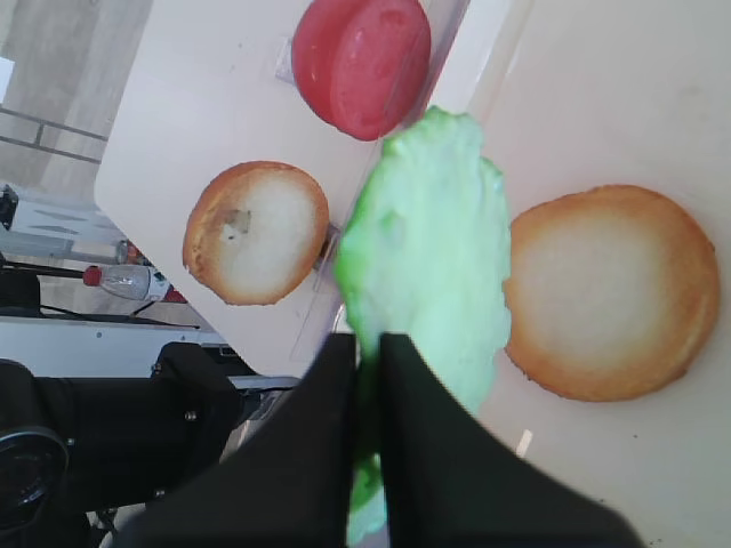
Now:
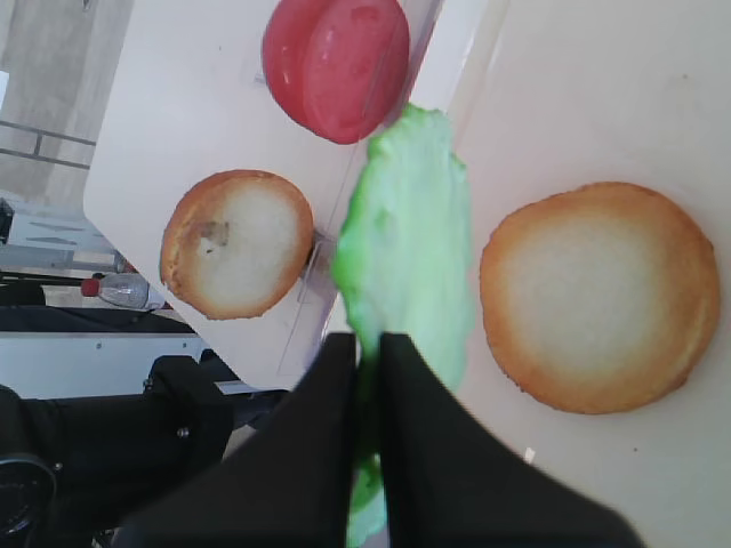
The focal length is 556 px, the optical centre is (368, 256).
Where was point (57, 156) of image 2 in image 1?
[56, 147]
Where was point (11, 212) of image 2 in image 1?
[16, 199]
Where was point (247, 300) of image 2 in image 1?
[263, 288]
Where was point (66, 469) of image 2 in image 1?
[78, 445]
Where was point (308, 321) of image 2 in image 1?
[321, 312]
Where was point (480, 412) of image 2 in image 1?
[487, 400]
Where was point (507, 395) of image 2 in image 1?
[514, 384]
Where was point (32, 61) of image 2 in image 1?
[36, 50]
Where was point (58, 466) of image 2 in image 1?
[71, 441]
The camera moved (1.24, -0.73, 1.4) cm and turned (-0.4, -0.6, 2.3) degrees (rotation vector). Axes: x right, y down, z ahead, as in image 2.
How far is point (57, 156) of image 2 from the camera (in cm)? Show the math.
In image 1: (56, 147)
Lens distortion: small
Corrected for the turn = (56, 147) rotated by (0.4, 0.6, -2.3) degrees = (59, 156)
Parallax in x = 59 − 57 = 2 px, too small to triangulate
Depth ≈ 329.7 cm
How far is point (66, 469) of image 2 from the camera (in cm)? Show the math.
In image 1: (78, 445)
Lens distortion: small
Corrected for the turn = (78, 445) rotated by (0.4, 0.6, -2.3) degrees = (94, 451)
Parallax in x = 94 − 66 = 28 px
Pixels from centre = 94 − 368 = -274 px
Depth = (focal length × move right − pixels from centre × move ahead) / parallax = (556 × 1.24 − (-274) × 1.4) / 28 = (689.44 − (-383.6)) / 28 = 1073.04 / 28 = 38.3 cm
